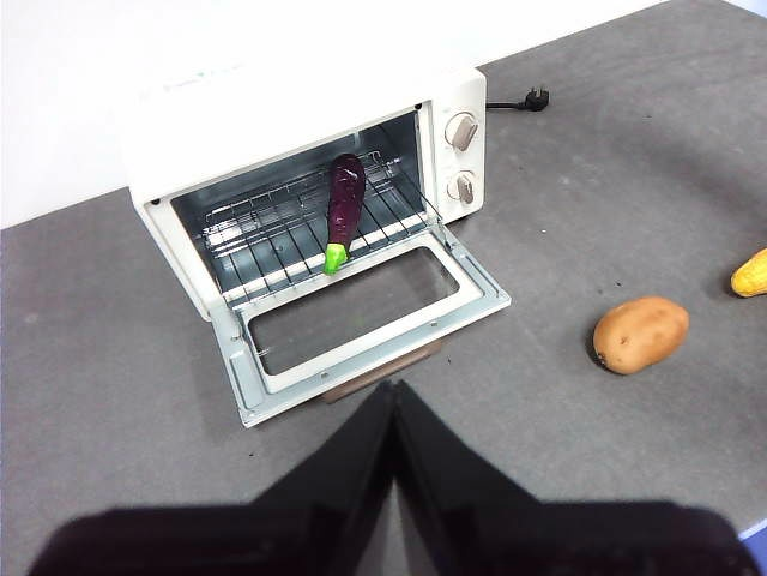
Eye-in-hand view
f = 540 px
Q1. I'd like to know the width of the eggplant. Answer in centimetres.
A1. 3.5 cm

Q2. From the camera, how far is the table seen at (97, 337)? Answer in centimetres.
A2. 65.6 cm

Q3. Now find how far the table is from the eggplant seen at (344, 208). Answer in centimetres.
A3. 34.4 cm

